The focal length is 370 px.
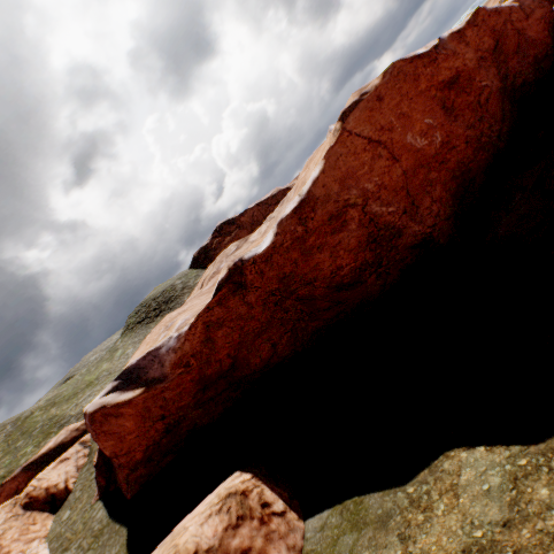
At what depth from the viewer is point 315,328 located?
20.2 m

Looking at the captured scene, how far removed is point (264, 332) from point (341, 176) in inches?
340

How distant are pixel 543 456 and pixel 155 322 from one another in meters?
53.9

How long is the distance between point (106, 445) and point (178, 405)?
4.25 meters

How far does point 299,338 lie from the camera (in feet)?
66.5

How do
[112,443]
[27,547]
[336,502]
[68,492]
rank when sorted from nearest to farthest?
[336,502], [112,443], [27,547], [68,492]

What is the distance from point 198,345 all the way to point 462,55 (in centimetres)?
2085

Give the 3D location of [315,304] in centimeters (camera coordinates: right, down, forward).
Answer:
(204, 150, 1944)

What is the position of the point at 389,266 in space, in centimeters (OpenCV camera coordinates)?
(579, -49, 1902)

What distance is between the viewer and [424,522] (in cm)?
925

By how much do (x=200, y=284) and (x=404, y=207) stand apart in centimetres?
1905

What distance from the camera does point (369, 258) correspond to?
1821 cm

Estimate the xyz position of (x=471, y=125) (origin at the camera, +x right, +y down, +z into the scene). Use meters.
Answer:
(10.52, -8.07, 20.35)

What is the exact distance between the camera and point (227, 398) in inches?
818

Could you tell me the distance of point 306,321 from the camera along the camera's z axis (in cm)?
1981

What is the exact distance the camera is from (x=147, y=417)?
62.0 feet

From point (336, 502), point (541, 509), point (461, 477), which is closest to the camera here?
point (541, 509)

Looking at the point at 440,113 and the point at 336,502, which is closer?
the point at 336,502

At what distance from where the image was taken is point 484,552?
7896 mm

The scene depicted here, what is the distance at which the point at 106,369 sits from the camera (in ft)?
170

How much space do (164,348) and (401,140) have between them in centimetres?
1539

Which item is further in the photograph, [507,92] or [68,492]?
[68,492]

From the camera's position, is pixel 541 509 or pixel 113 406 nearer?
pixel 541 509
